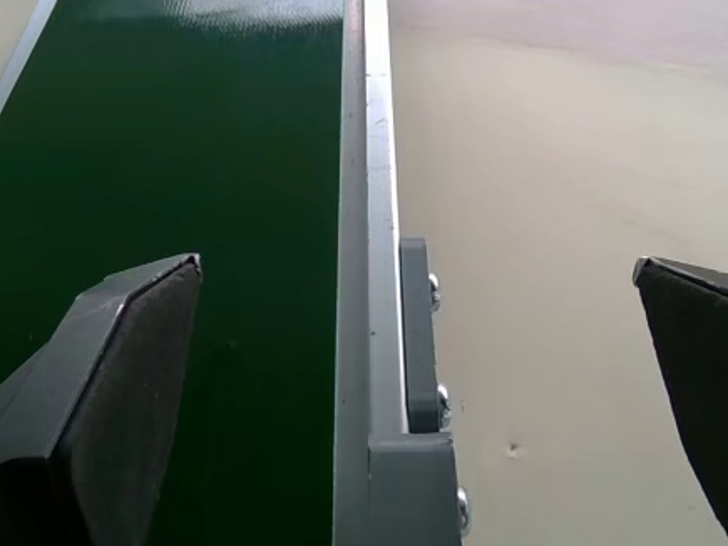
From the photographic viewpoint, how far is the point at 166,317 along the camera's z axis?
0.091 m

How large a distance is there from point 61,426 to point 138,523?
2.0cm

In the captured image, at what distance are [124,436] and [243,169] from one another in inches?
3.15

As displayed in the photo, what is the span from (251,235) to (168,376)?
4.3 centimetres

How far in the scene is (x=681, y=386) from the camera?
0.302 feet

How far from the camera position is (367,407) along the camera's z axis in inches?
4.32

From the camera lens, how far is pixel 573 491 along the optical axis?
0.493 ft

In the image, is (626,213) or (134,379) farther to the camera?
(626,213)

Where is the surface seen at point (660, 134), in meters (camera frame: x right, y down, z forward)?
(0.100, -0.047, 0.219)

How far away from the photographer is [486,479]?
0.507 feet

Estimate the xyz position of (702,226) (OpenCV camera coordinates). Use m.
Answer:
(0.101, -0.014, 0.196)

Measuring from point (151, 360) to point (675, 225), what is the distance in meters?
0.167

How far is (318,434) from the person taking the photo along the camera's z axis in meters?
0.109

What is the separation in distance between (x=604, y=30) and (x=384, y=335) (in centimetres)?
19.6

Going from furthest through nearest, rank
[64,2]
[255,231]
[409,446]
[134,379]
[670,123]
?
[670,123] > [64,2] > [255,231] > [409,446] > [134,379]

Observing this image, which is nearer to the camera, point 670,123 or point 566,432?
point 566,432

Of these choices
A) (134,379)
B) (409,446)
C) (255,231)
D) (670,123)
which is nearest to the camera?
(134,379)

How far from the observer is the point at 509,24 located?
261 millimetres

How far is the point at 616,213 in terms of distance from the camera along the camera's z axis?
7.89 inches

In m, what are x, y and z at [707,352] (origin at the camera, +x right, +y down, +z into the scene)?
(0.044, 0.010, 0.085)

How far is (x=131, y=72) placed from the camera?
0.534 ft

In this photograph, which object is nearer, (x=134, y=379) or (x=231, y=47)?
(x=134, y=379)

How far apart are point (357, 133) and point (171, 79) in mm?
51
